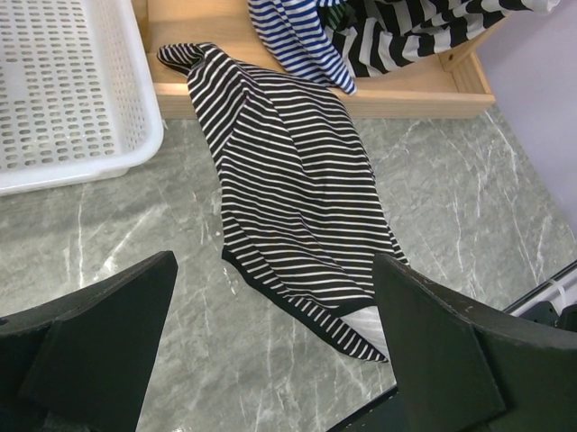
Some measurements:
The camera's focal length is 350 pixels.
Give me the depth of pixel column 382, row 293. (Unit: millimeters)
133 mm

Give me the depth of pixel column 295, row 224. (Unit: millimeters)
422 mm

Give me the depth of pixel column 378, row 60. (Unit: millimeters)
486 mm

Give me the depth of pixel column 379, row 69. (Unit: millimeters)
503 mm

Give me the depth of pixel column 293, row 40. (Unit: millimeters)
464 mm

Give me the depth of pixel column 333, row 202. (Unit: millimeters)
440 mm

